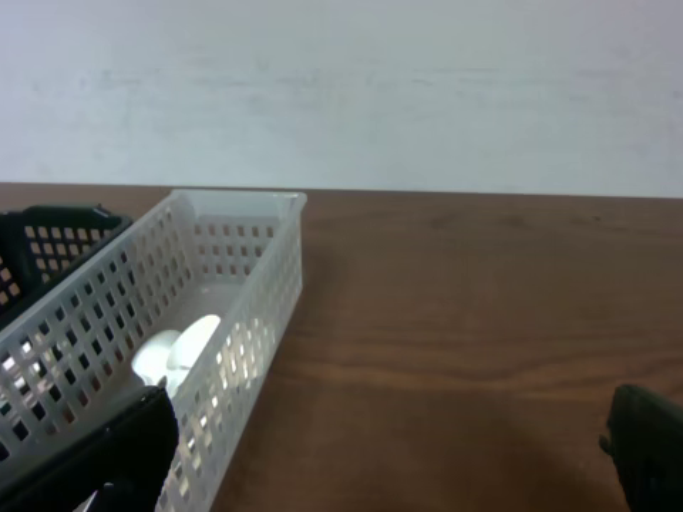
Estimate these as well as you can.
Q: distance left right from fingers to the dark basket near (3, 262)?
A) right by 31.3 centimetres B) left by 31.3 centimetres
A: B)
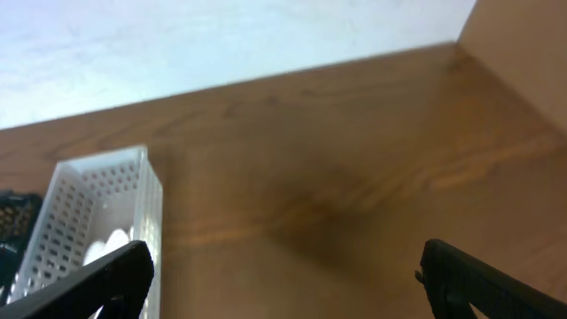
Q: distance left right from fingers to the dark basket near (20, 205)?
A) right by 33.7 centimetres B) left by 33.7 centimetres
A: B)
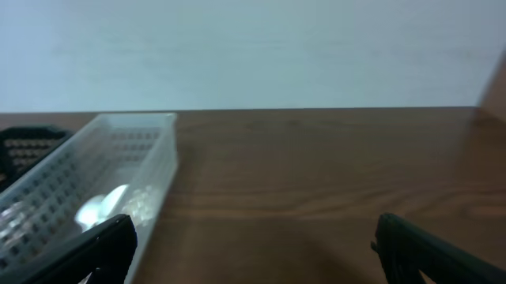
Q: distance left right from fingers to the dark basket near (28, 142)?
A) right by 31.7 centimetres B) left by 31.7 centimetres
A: B)
